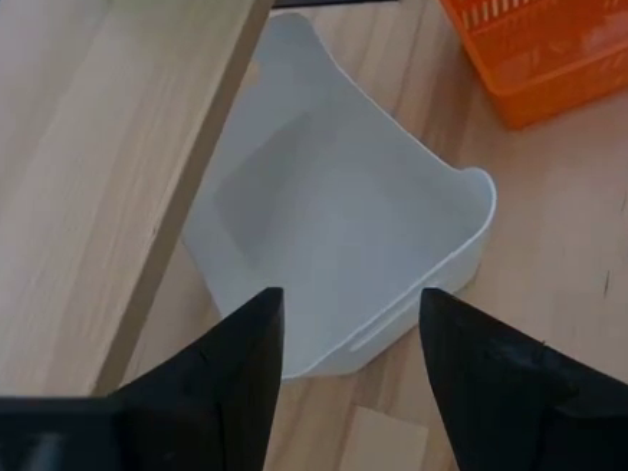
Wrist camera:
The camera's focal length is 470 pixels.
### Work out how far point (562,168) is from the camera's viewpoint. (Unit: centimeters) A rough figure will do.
27 cm

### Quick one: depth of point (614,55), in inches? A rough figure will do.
9 in

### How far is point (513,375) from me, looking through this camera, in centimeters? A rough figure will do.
7 cm

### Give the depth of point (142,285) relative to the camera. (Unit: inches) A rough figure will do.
7 in

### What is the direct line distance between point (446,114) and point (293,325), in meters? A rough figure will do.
0.17 m

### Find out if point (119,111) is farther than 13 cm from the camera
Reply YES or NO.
YES

